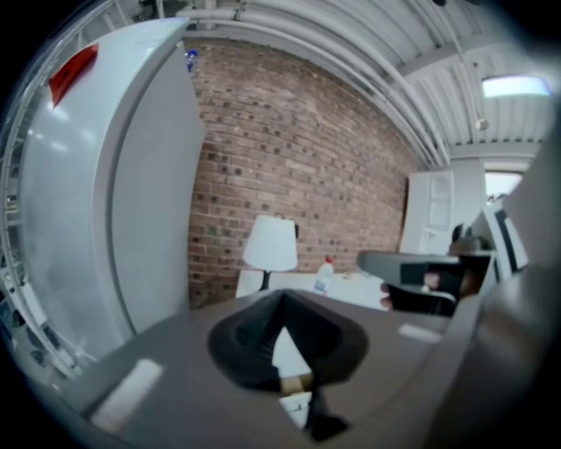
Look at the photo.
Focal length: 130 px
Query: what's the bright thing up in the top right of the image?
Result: It's a ceiling light.
Query: Camera distance of pixel (198, 116)? (in centimeters)
Result: 39.2 cm.
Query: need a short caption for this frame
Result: Fisheye wrist view of a room with a brick wall
Query: Compare pixel (348, 142) with the lamp at (271, 244): which one is closer to the camera?
Result: The lamp at (271, 244).
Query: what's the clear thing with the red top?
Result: a bottle
